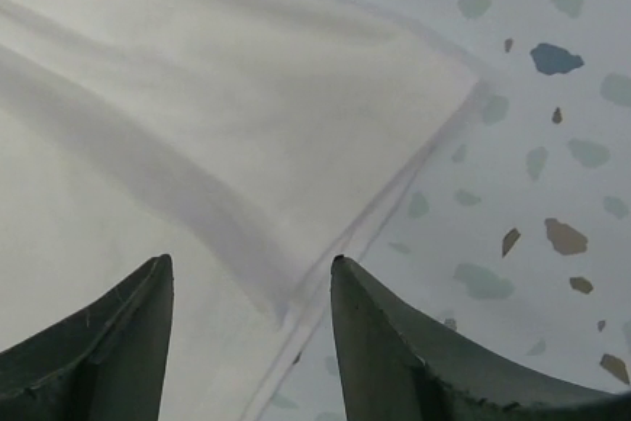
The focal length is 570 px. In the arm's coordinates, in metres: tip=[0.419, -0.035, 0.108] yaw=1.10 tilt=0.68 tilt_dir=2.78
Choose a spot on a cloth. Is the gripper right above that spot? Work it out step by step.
Cloth: at (55, 80)
Where the gripper would land: (272, 197)
Gap right in the picture ≈ -0.092 m
Gap up in the picture ≈ 0.049 m
Picture right, in the arm's axes = (cos(yaw), sin(yaw)) = (cos(1.10), sin(1.10)) = (0.454, 0.891)
Picture up, in the arm's axes = (-sin(yaw), cos(yaw)) = (-0.891, 0.454)
Move = gap right × picture right + gap up × picture up = -0.092 × (0.454, 0.891) + 0.049 × (-0.891, 0.454) = (-0.085, -0.060) m
New position = tip + move = (0.419, -0.035) + (-0.085, -0.060) = (0.334, -0.095) m
Length of the move = √((-0.085)² + (-0.060)²) = 0.104 m
Lined up (within 0.02 m)? 0.104 ≥ 0.02, so no
